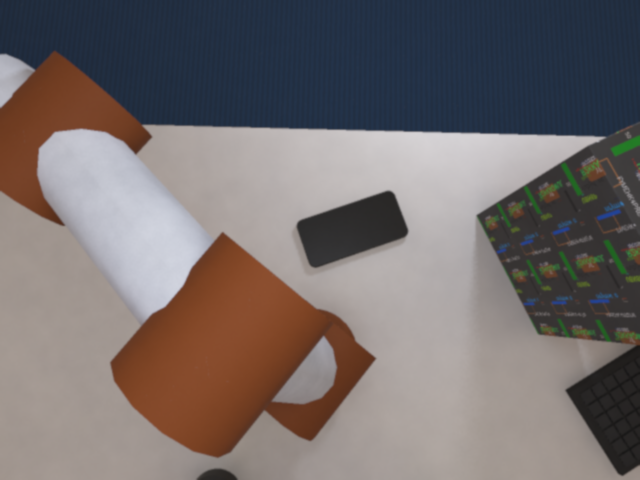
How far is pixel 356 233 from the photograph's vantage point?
0.687m

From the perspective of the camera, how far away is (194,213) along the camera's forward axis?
70.1 cm

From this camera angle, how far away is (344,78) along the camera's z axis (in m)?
1.487

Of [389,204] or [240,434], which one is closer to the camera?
[240,434]

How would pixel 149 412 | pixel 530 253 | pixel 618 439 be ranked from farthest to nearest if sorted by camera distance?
pixel 618 439, pixel 530 253, pixel 149 412

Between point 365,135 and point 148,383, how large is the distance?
1.818ft

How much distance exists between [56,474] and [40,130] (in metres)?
0.541

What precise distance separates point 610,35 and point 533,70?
290 mm

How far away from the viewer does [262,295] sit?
0.842 feet

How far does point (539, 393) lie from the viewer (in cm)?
65.8

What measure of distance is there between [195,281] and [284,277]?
16.43 inches

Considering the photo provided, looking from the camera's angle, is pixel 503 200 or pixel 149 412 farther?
pixel 503 200

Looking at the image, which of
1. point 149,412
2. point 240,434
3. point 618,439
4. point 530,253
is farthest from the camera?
point 618,439

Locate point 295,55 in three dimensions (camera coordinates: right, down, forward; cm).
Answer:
(-8.0, -60.6, 150.0)

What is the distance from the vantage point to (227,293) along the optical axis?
25.7 cm

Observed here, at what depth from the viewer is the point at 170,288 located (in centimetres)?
27.8

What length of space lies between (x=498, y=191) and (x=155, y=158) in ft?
1.756

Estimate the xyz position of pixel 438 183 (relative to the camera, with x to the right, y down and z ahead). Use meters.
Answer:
(0.183, -0.087, 0.707)

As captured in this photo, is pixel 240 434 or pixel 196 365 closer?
pixel 196 365

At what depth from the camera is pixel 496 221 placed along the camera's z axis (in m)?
0.641

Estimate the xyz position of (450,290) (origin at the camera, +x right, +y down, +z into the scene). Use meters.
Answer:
(0.195, 0.075, 0.682)

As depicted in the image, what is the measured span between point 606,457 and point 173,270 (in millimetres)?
678

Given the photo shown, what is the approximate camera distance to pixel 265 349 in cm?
25.9
